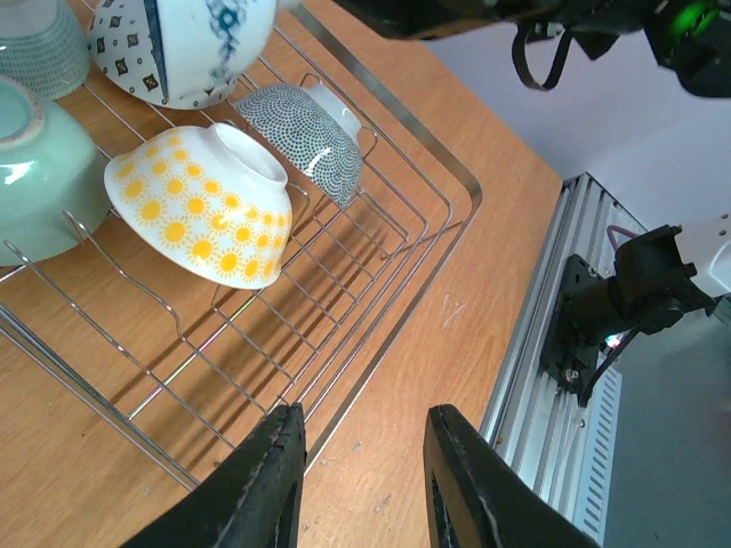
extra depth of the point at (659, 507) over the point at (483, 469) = 409 mm
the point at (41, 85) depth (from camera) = 309 mm
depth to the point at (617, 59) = 616 mm
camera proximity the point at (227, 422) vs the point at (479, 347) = the point at (227, 422)
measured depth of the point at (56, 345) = 277 mm
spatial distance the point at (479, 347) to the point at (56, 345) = 358 mm
